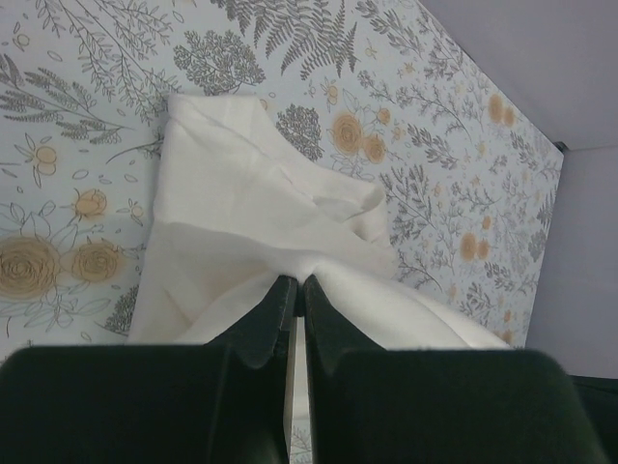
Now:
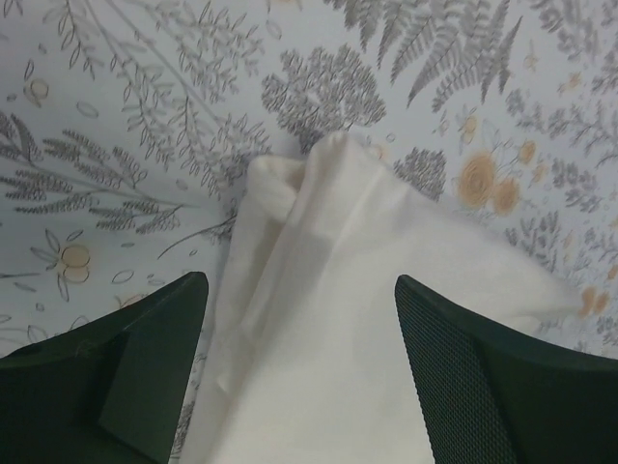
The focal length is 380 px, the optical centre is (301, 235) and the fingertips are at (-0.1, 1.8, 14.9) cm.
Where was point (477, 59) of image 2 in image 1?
[328, 47]
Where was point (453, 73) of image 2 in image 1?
[312, 55]
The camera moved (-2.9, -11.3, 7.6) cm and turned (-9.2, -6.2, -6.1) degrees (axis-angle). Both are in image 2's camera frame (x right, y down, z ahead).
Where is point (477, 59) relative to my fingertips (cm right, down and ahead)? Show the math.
Same point in image 1: (328, 47)
Lens distortion: small
Corrected for the turn = (328, 47) rotated by (9.2, 6.2, 6.1) degrees = (401, -34)
Disparity in y = -34 - 59 = -93 px
Pixels from centre = -34 - 235 = -269 px
Depth = (focal length × move down - pixels from centre × move ahead) / disparity = (380 × (-11.3) - (-269) × 7.6) / (-93) = (-4294 - (-2044.4)) / (-93) = -2249.6 / (-93) = 24.2 cm
Right of the camera ≈ 11.4 cm
Down from the camera ≈ -11.4 cm
From the fingertips = (right, down, depth) - fingertips = (11.4, -11.4, 24.2) - (-0.1, 1.8, 14.9) = (11.5, -13.2, 9.3) cm
Between the fingers? no
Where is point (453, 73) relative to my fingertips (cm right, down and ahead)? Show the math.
Same point in image 1: (312, 55)
Lens distortion: small
Corrected for the turn = (312, 55) rotated by (9.2, 6.2, 6.1) degrees = (381, -25)
Disparity in y = -25 - 73 = -98 px
Pixels from centre = -25 - 235 = -260 px
Depth = (focal length × move down - pixels from centre × move ahead) / disparity = (380 × (-11.3) - (-260) × 7.6) / (-98) = (-4294 - (-1976)) / (-98) = -2318 / (-98) = 23.7 cm
Right of the camera ≈ 9.6 cm
Down from the camera ≈ -10.1 cm
From the fingertips = (right, down, depth) - fingertips = (9.6, -10.1, 23.7) - (-0.1, 1.8, 14.9) = (9.7, -11.9, 8.8) cm
Between the fingers? no
